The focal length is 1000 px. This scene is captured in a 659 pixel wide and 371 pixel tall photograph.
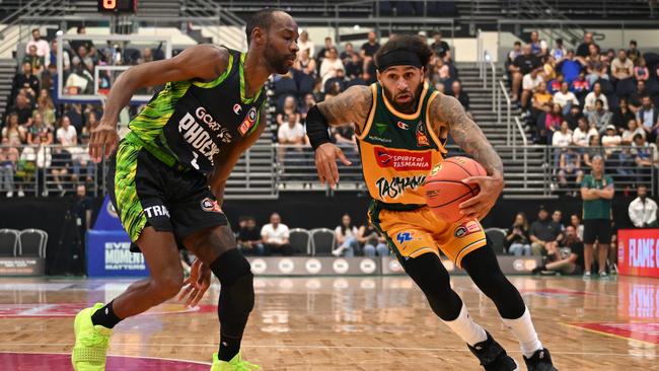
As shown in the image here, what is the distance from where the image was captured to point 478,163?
561cm

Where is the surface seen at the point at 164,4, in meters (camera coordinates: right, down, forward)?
(-4.43, -4.87, 26.94)

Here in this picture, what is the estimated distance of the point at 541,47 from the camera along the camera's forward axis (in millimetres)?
25797

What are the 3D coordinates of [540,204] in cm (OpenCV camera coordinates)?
(450, 40, 2131)

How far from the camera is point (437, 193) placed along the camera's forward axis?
548 centimetres

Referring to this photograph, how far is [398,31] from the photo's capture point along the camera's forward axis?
27.9 m

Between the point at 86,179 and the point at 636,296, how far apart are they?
11901 millimetres

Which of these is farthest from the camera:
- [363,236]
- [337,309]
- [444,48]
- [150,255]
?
[444,48]

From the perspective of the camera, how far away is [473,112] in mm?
25328

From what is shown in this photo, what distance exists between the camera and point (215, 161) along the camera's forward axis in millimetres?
6055

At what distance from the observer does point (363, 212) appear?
20859 millimetres

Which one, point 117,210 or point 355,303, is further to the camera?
point 355,303

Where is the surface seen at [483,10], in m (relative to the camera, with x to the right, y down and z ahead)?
(4.54, -5.17, 29.59)

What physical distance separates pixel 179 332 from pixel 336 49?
17334 millimetres

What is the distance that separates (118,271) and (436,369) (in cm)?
1326

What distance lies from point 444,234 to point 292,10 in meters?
23.7

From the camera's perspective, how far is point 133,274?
61.5 feet

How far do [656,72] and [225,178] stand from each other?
22.4 metres

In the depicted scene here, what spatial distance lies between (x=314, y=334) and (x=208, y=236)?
3262mm

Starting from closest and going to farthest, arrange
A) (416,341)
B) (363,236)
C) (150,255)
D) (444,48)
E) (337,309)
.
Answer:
(150,255) < (416,341) < (337,309) < (363,236) < (444,48)

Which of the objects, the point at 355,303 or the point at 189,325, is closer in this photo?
the point at 189,325

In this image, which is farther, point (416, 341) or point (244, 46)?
point (244, 46)

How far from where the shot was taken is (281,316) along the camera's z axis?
10.4 meters
